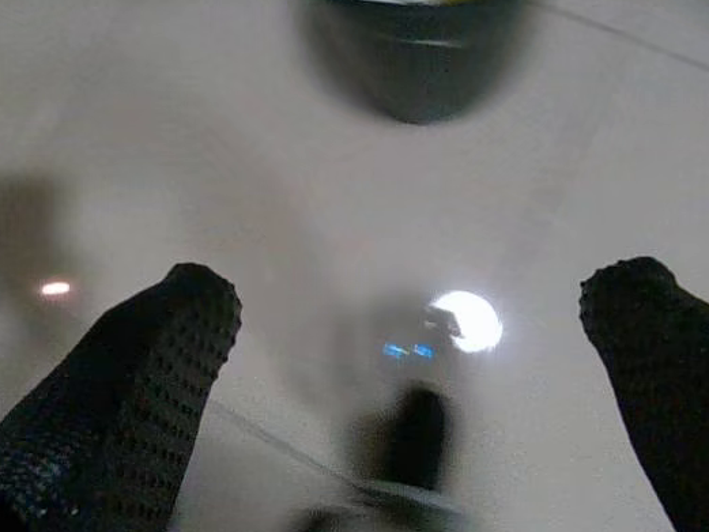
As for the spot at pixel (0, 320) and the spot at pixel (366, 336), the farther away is the spot at pixel (0, 320).
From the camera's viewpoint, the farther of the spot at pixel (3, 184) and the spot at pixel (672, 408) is the spot at pixel (3, 184).
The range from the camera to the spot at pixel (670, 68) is 613 mm.
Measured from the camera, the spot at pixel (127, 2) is 797 mm away.
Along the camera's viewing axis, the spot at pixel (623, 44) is 619 mm out.
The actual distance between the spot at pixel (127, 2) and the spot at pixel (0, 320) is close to 488 mm.
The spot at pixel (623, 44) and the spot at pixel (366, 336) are 451 mm apart.
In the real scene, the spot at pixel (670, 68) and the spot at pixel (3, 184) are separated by 911 mm, point to point.
